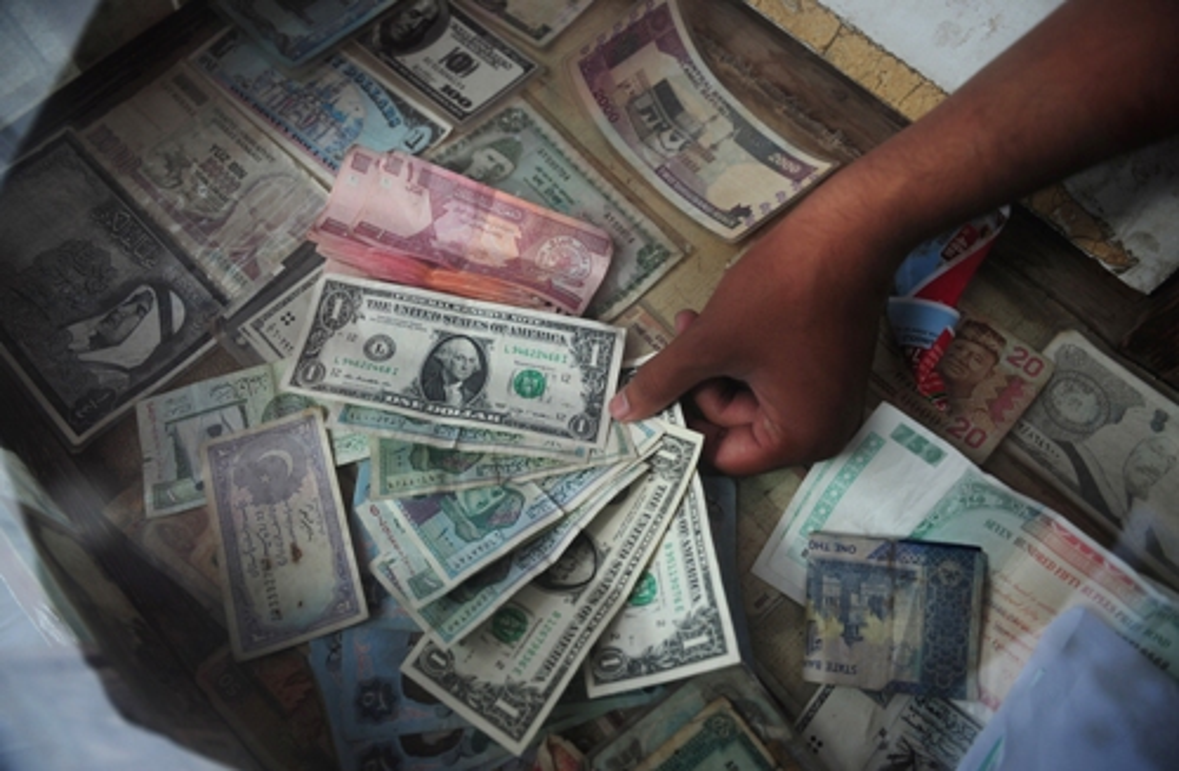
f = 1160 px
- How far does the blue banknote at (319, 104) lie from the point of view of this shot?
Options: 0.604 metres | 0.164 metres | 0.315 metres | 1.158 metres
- 0.604 metres
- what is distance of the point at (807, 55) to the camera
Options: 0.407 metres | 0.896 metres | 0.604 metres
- 0.604 metres
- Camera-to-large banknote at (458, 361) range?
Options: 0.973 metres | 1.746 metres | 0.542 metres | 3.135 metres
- 0.542 metres
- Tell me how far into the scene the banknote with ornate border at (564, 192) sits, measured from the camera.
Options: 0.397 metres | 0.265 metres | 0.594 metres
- 0.594 metres
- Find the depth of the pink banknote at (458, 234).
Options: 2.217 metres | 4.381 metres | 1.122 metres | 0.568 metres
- 0.568 metres
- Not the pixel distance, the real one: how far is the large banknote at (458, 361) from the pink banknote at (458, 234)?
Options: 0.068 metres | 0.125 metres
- 0.068 metres
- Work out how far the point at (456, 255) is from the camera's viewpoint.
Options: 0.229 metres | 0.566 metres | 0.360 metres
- 0.566 metres
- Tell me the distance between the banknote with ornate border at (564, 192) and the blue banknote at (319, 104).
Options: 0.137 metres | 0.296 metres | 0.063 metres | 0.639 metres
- 0.137 metres
